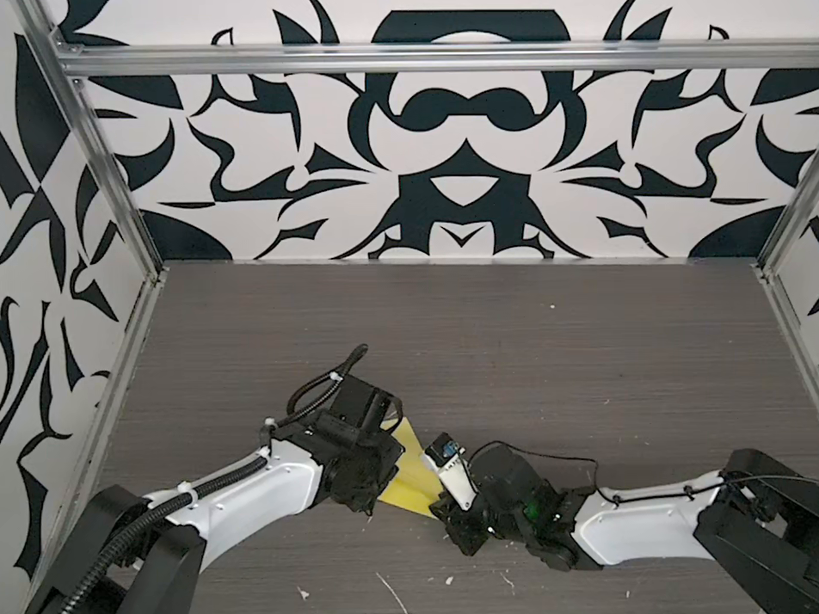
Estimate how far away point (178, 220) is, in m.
1.209
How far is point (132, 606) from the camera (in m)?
0.440
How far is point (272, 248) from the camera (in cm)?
127.0
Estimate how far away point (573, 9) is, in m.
0.924
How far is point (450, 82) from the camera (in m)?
1.013
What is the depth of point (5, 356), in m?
0.869
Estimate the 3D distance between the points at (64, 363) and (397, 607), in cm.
63.2
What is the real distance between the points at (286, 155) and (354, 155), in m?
0.114
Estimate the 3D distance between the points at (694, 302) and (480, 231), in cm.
42.9
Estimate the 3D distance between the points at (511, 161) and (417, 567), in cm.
67.3
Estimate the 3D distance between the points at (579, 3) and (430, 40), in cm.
21.9
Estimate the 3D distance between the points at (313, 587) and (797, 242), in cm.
104.0
